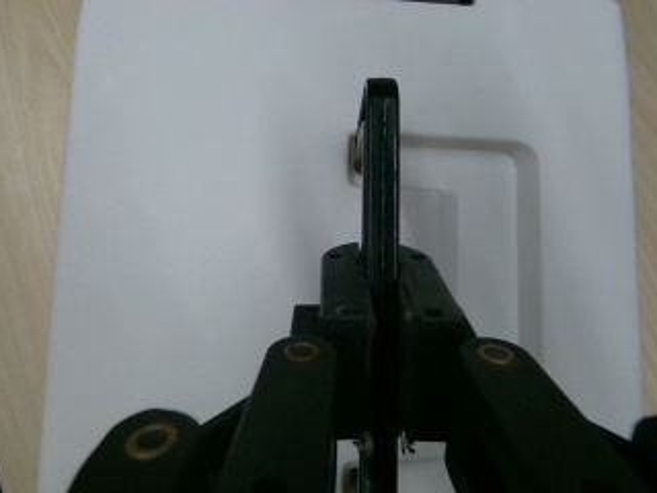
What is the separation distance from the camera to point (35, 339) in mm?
201

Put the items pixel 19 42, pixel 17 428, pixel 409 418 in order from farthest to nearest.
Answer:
pixel 19 42
pixel 17 428
pixel 409 418

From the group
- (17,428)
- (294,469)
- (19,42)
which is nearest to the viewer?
(294,469)

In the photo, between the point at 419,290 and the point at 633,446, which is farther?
the point at 419,290

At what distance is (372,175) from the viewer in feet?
0.315

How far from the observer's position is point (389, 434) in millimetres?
89

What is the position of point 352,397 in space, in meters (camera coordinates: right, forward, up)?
(0.004, 0.081, -0.027)

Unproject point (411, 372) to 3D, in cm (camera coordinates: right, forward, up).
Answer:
(1.5, 8.0, -2.3)

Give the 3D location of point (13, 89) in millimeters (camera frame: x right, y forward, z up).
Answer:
(-154, 215, 77)

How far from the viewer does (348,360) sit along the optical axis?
8.1cm

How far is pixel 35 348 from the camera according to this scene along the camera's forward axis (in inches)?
7.91

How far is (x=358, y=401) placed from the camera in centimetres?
8.1

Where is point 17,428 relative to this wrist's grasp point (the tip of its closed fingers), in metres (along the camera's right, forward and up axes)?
(-0.147, 0.084, -0.074)

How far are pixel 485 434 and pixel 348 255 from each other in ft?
0.206

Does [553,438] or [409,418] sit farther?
[409,418]

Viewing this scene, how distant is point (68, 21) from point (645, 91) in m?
0.307

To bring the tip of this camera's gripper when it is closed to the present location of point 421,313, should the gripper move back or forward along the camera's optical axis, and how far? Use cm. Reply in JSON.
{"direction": "back", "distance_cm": 3.1}

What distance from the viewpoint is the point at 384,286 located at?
0.094m

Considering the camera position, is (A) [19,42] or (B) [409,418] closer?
(B) [409,418]

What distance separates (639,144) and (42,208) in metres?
0.307

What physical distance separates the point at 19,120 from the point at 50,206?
0.150ft

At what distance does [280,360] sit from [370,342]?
0.017 m

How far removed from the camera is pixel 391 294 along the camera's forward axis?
9.4 centimetres

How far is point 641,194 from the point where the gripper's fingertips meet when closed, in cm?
20.4

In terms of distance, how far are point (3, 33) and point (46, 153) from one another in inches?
2.58

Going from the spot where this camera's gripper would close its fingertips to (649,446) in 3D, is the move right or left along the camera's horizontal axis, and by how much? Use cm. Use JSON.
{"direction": "right", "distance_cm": 3.2}

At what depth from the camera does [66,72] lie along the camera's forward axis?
21.8cm
